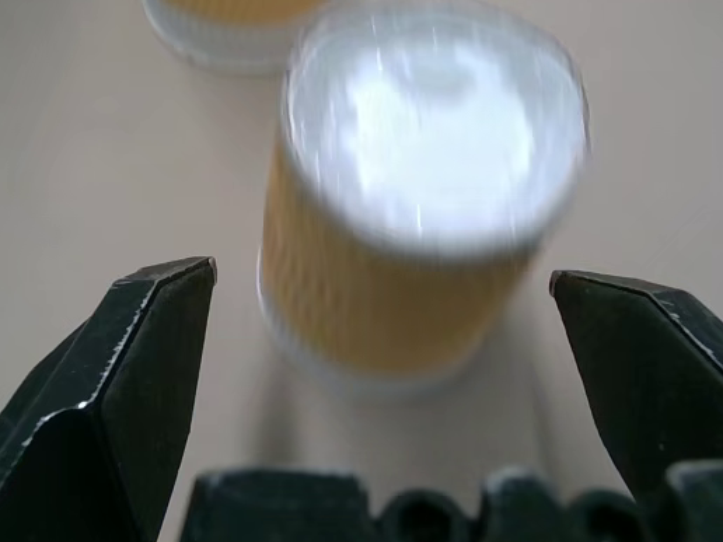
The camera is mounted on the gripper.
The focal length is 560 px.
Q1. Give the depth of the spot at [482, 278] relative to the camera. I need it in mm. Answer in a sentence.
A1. The spot at [482, 278] has a depth from the camera of 102 millimeters.

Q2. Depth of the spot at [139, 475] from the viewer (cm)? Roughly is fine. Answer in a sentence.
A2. The spot at [139, 475] is at a depth of 7 centimeters.

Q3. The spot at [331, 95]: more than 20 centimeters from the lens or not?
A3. no

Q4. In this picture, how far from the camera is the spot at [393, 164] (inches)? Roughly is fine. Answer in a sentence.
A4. The spot at [393, 164] appears at a camera distance of 4 inches.

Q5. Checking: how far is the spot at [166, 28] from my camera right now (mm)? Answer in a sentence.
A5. The spot at [166, 28] sits 178 millimeters from the camera.

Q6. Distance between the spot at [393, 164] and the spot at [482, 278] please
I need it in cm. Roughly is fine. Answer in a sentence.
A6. Measured point to point, the spot at [393, 164] and the spot at [482, 278] are 3 centimeters apart.

